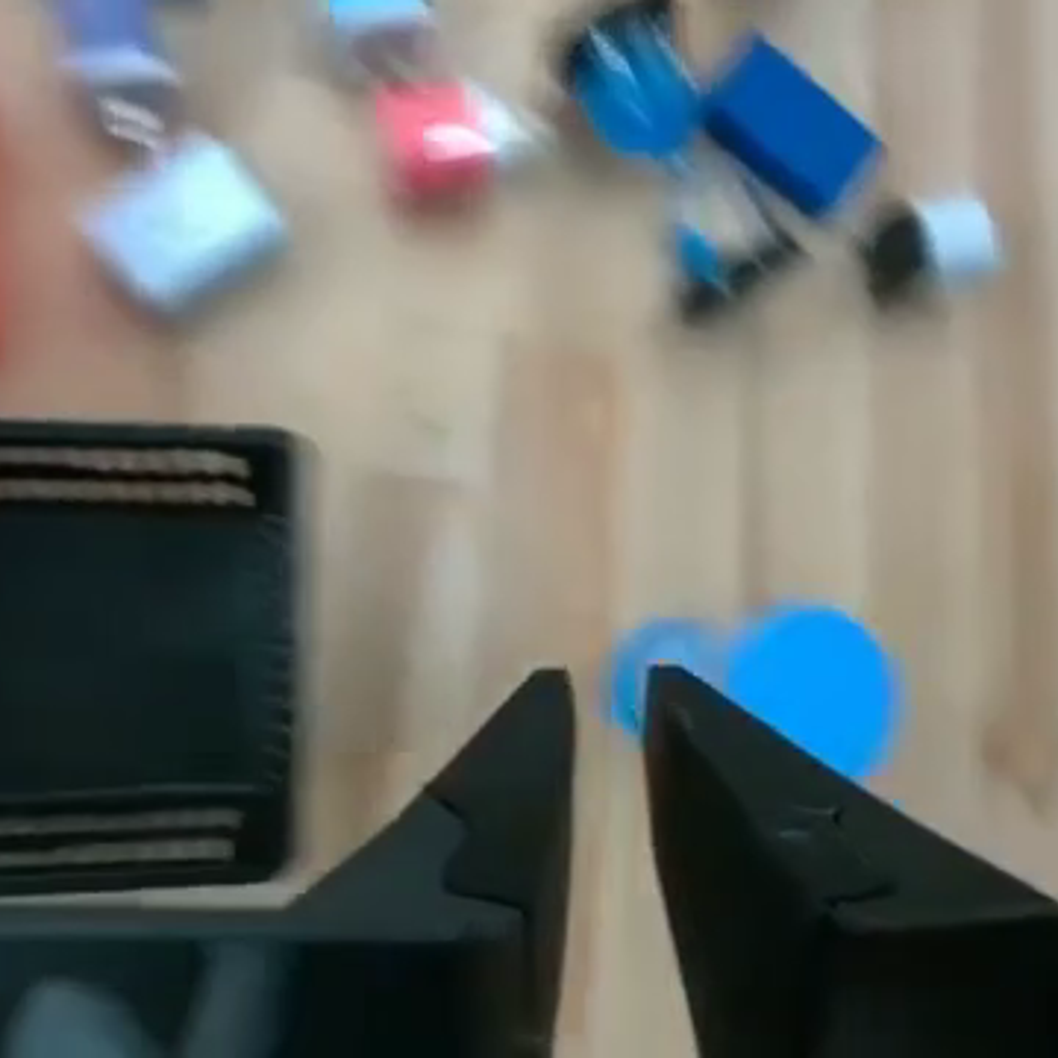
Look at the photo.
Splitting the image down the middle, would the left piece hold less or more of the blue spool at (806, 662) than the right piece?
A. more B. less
B
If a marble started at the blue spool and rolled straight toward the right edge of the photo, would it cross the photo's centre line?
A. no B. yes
A
